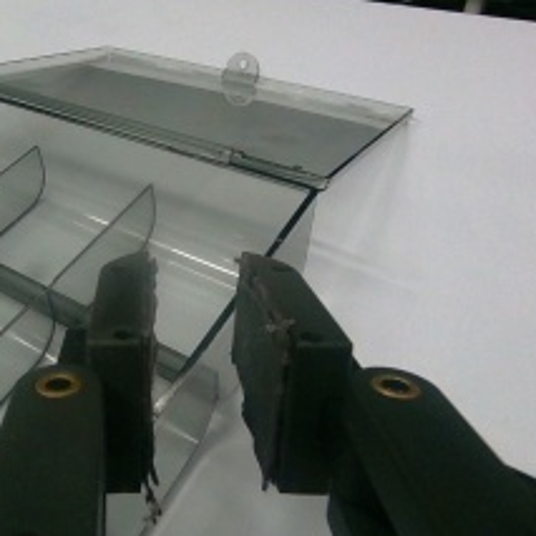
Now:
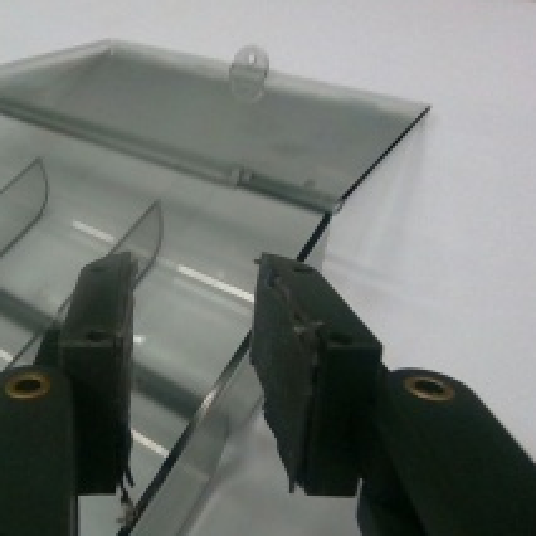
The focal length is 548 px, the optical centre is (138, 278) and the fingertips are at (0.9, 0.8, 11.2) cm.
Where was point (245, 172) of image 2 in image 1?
[236, 153]
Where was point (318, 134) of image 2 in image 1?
[306, 132]
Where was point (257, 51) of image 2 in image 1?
[249, 57]
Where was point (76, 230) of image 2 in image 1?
[71, 215]
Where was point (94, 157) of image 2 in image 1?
[91, 146]
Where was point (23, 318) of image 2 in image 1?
[19, 293]
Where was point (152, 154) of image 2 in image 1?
[146, 138]
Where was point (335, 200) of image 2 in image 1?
[322, 177]
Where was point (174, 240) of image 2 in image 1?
[167, 225]
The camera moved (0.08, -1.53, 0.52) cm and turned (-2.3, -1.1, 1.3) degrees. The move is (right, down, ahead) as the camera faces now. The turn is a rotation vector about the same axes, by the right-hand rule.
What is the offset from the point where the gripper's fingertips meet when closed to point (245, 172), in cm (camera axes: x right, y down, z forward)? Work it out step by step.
In image 1: (236, 153)
Lens distortion: small
Corrected for the turn = (236, 153) rotated by (2.3, 1.1, -1.3) degrees = (245, 127)
Shift in y = 127 - 172 = -45 px
Pixels from centre = 127 - 278 = -151 px
Depth = (focal length × move down - pixels from centre × move ahead) / shift = (548 × (-1.53) - (-151) × 0.52) / (-45) = (-838.44 - (-78.52)) / (-45) = -759.92 / (-45) = 16.9 cm
Right of the camera = (x - centre x) × depth / focal length = (245 - 138) × 16.9 / 548 = 3.3 cm
Down from the camera = (y - centre y) × depth / focal length = (172 - 278) × 16.9 / 548 = -3.3 cm
Offset = (right, down, depth) - fingertips = (3.3, -3.3, 16.9) - (0.9, 0.8, 11.2) = (2.4, -4.1, 5.7) cm
Between the fingers? no
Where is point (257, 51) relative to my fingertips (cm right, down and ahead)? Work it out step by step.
In image 1: (249, 57)
Lens distortion: small
Corrected for the turn = (249, 57) rotated by (2.3, 1.1, -1.3) degrees = (257, 27)
Shift in y = 27 - 51 = -24 px
Pixels from centre = 27 - 278 = -251 px
Depth = (focal length × move down - pixels from centre × move ahead) / shift = (548 × (-1.53) - (-251) × 0.52) / (-24) = (-838.44 - (-130.52)) / (-24) = -707.92 / (-24) = 29.5 cm
Right of the camera = (x - centre x) × depth / focal length = (257 - 138) × 29.5 / 548 = 6.4 cm
Down from the camera = (y - centre y) × depth / focal length = (51 - 278) × 29.5 / 548 = -12.2 cm
Offset = (right, down, depth) - fingertips = (6.4, -12.2, 29.5) - (0.9, 0.8, 11.2) = (5.5, -13.0, 18.3) cm
Between the fingers? no
